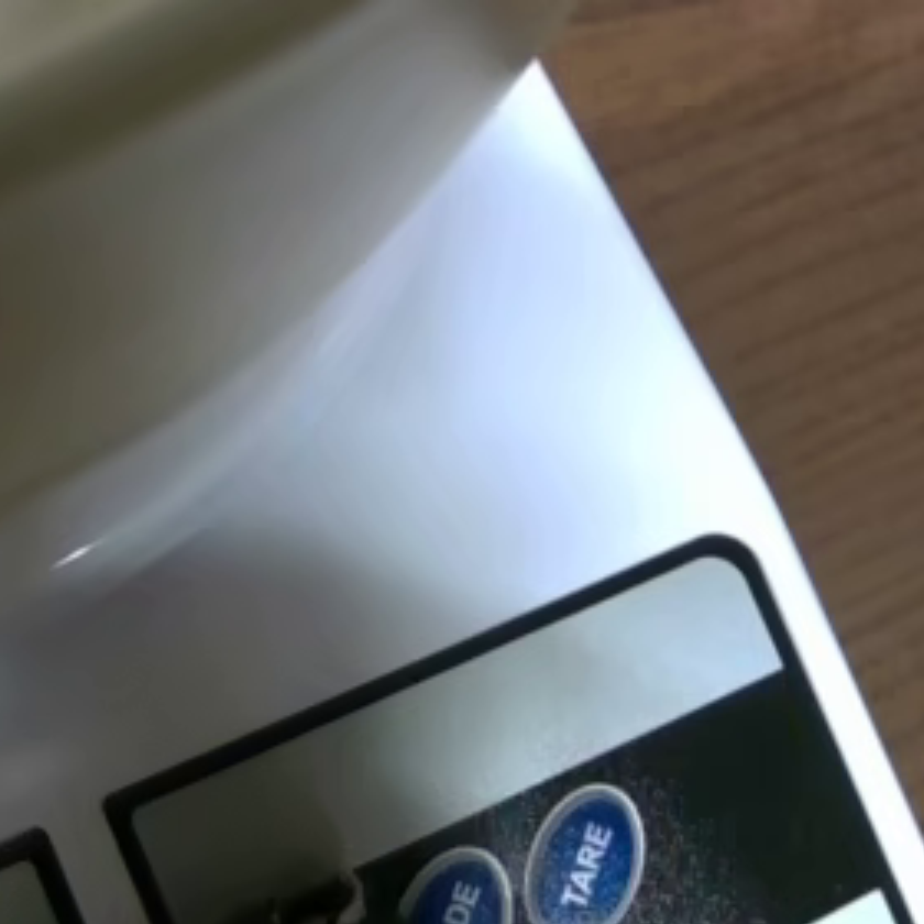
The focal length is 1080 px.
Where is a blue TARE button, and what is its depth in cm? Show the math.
Position in the image: (589, 843)
Edges: (529, 867), (641, 867)
Apparent span = 641 - 529 = 112 px
Real span: about 1.1 cm
Depth = focal length * real span / apparent span = 1080 * 1.1 / 112 = 10.6 cm
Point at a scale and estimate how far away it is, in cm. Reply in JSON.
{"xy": [463, 681], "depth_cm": 10.4}
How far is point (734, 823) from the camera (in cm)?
10.6
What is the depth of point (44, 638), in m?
0.100
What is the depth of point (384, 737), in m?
0.102
